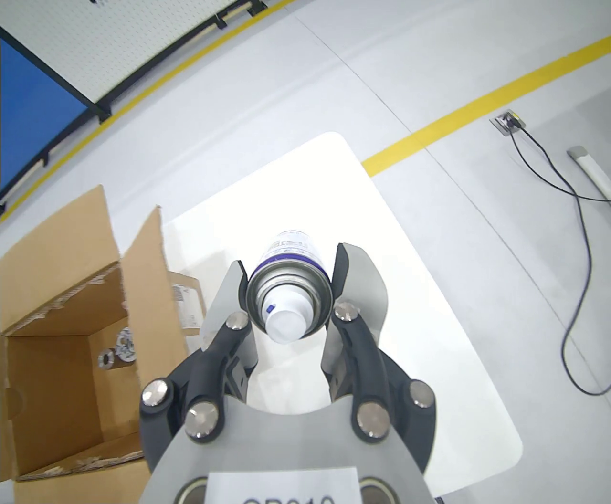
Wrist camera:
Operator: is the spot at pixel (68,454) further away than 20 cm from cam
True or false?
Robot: True.
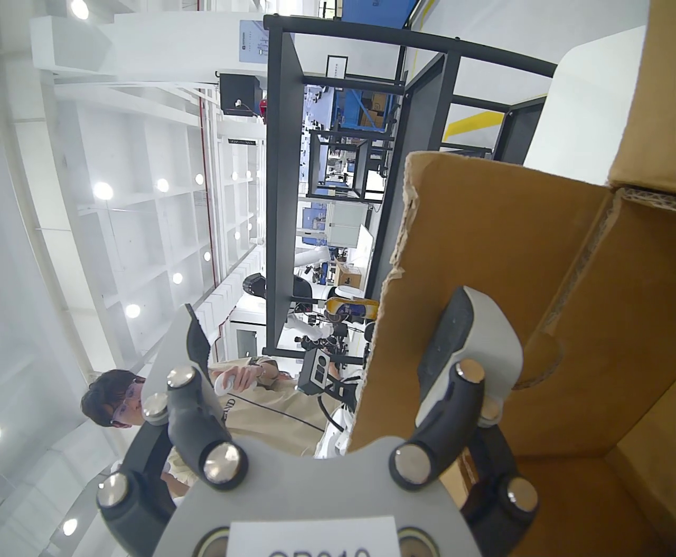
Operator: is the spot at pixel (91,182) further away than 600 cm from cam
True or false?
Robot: False.
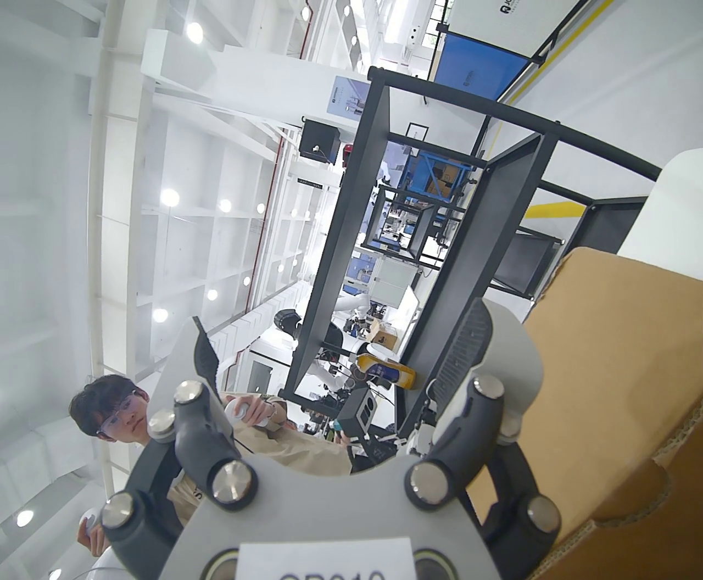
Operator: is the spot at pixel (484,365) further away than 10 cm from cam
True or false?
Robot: False.
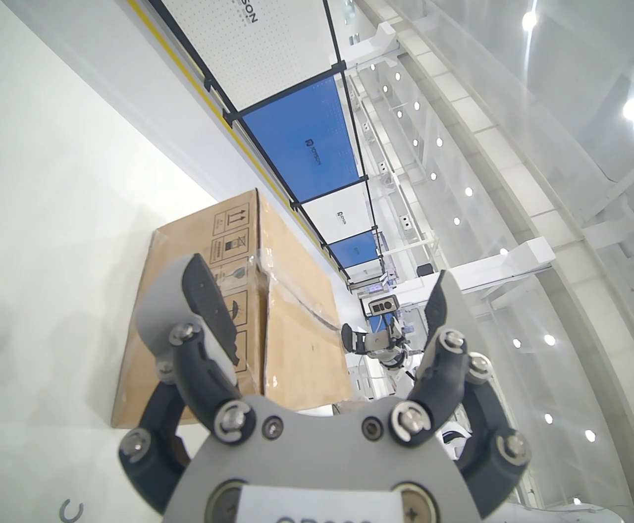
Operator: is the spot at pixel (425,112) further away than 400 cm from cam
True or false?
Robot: True.
